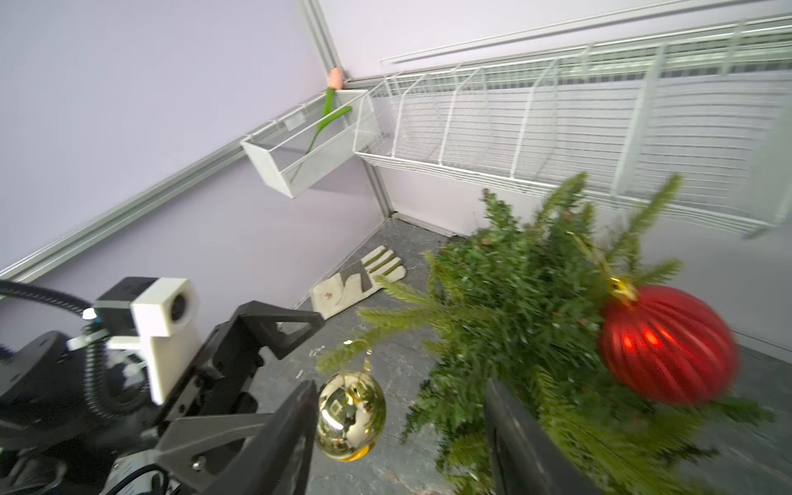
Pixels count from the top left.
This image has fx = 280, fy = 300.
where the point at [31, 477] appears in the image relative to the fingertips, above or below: below
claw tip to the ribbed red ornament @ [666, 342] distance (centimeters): 13.7
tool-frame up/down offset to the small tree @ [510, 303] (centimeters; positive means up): -4.2
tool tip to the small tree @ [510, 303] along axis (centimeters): 10.3
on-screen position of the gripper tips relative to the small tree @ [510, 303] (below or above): below
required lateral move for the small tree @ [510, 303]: right
